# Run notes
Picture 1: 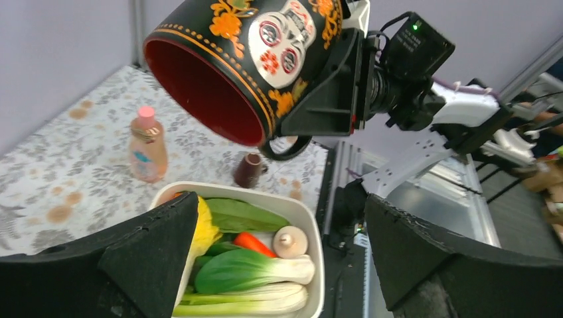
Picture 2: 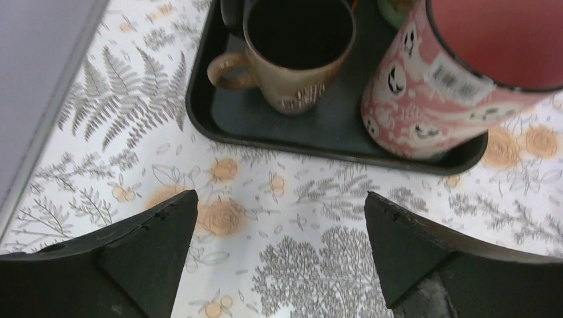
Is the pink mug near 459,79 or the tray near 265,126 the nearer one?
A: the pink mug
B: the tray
A
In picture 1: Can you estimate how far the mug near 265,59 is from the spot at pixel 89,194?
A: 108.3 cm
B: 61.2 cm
B
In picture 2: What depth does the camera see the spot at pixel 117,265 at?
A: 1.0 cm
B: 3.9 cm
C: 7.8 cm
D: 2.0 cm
C
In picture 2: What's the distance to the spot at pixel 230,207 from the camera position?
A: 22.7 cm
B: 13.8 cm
A
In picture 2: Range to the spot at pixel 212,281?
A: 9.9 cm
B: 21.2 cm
B
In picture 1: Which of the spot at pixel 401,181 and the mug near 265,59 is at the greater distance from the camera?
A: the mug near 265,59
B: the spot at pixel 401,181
B
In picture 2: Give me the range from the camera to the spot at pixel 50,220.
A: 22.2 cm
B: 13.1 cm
A
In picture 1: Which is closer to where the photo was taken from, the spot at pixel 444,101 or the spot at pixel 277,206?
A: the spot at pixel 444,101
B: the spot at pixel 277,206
A
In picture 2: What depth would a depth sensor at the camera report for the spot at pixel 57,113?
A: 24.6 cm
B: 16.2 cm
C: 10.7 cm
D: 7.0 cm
A
